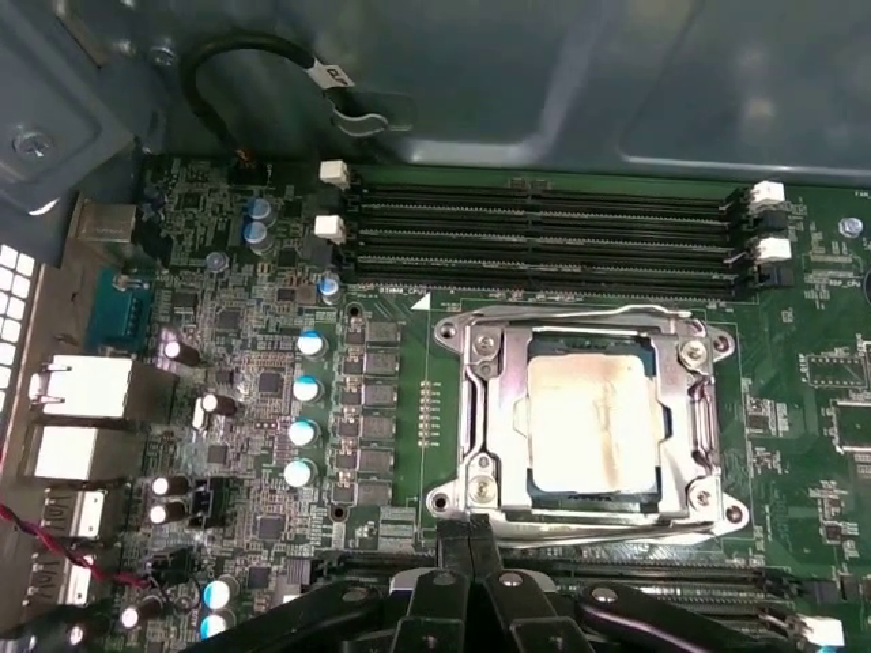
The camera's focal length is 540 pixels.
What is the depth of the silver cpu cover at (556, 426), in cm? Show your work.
Physical size ≈ 8.3 cm
Endpoints: (459, 427), (717, 425)
Size in the image = sqrt((717 - 459)^2 + (427 - 425)^2) = 258 px
Depth = focal length * physical size / size in the image = 540 * 8.3 / 258 = 17.4 cm
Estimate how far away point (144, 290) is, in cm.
18.4
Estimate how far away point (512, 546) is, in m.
0.17
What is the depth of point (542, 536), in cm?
16.8
